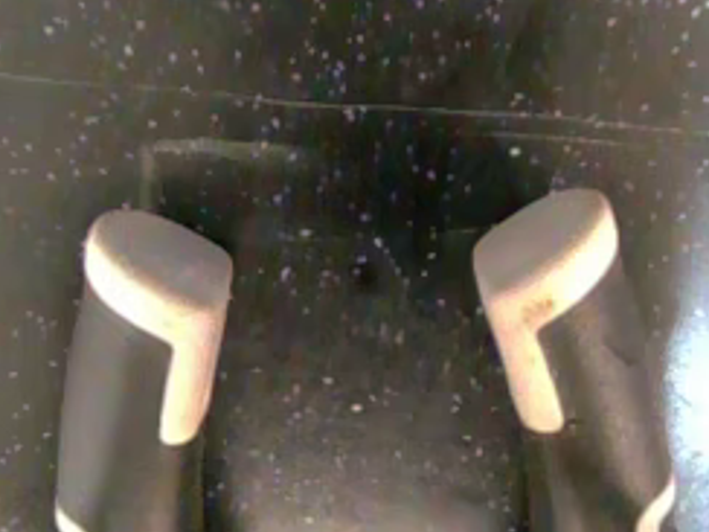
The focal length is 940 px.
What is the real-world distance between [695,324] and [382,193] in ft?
0.110

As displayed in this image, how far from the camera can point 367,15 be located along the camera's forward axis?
83mm

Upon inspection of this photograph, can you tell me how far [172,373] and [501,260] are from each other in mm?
31

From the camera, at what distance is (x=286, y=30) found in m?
0.083

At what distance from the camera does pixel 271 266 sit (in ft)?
0.294

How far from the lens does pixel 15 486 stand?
0.096 meters

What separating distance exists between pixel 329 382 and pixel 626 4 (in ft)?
0.147

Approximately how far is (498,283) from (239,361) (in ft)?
0.089

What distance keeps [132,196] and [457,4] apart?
3.4cm

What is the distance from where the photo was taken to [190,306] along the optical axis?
0.266 ft

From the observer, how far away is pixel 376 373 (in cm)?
9.3

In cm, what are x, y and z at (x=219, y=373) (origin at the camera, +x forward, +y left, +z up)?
(9.3, 1.3, -1.1)

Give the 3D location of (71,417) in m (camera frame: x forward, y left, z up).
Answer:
(0.085, 0.026, -0.014)

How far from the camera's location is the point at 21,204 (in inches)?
3.42

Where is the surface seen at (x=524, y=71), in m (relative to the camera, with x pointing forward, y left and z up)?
(0.085, -0.015, 0.017)

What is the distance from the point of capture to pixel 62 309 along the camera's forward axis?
90 millimetres

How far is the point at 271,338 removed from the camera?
3.61 inches
